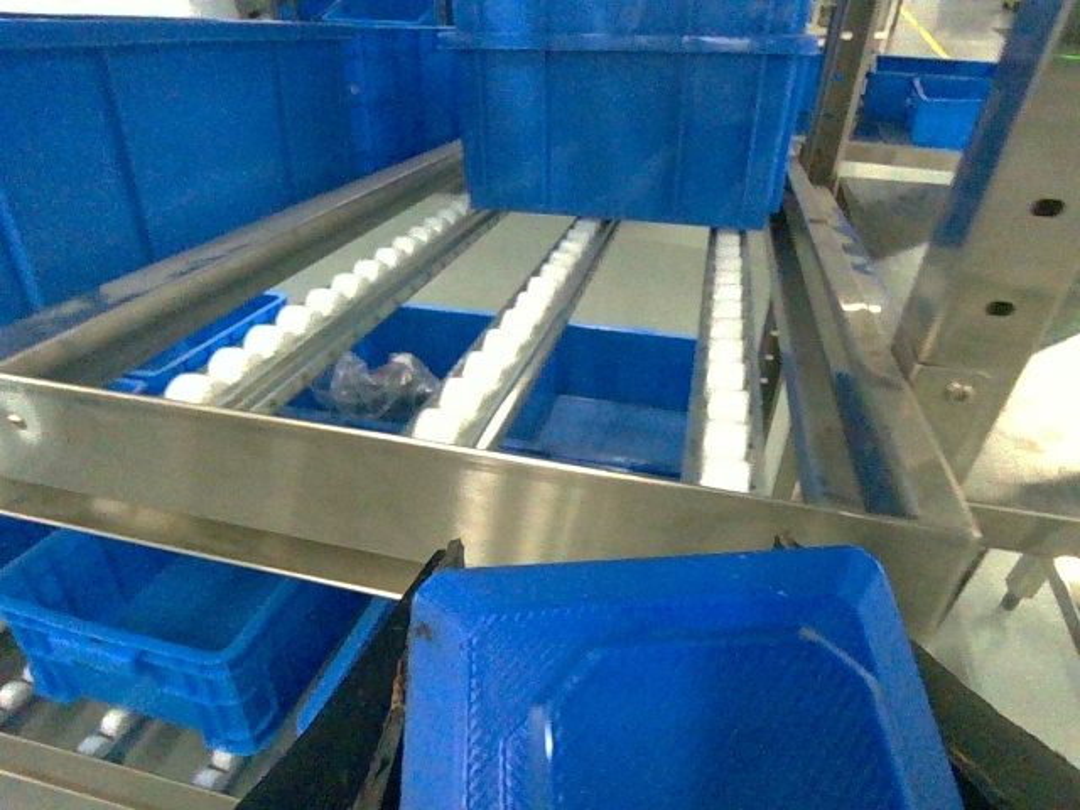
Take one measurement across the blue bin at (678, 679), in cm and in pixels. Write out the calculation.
Physical size ≈ 4.8 cm
Opposite edges: (409, 679), (918, 679)
Size in pixels = 918 - 409 = 509 px
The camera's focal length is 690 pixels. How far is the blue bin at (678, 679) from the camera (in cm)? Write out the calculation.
Depth = focal length · physical size / size in pixels = 690 · 4.8 / 509 = 6.5 cm
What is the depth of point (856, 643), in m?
0.06
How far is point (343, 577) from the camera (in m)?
0.34
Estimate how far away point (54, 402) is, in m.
0.33
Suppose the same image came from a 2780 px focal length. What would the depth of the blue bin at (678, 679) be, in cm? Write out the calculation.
Depth = focal length · physical size / size in pixels = 2780 · 4.8 / 509 = 26.2 cm
